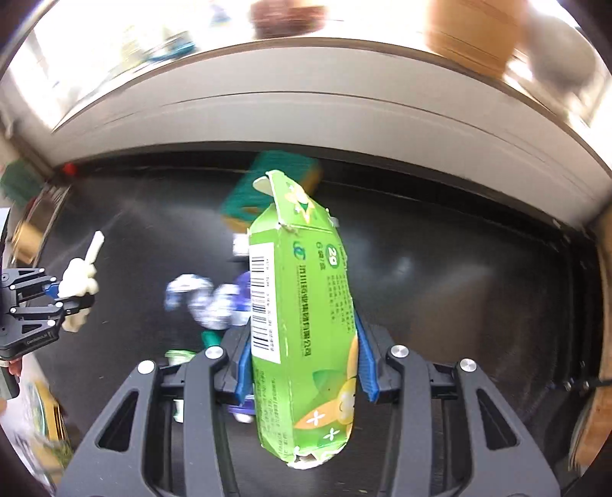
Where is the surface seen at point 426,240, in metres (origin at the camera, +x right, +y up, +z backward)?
(0.171, 0.017, -0.313)

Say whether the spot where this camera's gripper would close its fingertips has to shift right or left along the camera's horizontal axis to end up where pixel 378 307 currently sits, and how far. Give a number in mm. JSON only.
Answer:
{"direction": "right", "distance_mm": 87}

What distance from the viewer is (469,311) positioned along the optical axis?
264mm

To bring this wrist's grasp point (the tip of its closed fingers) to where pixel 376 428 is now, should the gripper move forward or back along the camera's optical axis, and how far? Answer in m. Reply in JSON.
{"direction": "forward", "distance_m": 0.090}

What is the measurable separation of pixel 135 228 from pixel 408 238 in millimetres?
469

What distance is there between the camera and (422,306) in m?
0.28

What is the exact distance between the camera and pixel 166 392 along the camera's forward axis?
0.06 meters

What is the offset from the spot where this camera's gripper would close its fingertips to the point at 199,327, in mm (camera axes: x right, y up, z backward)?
(-147, -64, -152)

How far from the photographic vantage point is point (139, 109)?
0.29m

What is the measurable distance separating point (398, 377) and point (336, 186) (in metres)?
0.33

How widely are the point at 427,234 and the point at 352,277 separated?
13.3 cm

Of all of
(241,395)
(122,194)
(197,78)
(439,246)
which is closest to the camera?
(241,395)

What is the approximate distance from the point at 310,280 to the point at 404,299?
238 mm

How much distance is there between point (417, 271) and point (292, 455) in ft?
0.92

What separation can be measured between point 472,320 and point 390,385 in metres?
0.28

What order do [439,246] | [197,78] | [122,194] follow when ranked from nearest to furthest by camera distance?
1. [197,78]
2. [439,246]
3. [122,194]

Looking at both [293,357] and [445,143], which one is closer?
[293,357]

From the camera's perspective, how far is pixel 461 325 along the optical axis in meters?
0.26

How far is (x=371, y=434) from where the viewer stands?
0.22 m

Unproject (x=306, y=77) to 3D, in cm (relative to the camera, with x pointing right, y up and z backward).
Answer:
(-0.1, 19.4, -21.2)

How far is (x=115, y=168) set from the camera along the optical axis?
0.45 metres

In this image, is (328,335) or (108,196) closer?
(328,335)

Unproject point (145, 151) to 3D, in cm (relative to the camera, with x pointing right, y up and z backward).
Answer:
(-35.2, 21.8, -38.8)

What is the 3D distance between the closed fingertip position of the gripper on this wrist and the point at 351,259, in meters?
0.19

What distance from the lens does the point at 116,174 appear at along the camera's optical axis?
1.437ft

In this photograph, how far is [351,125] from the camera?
25.9cm
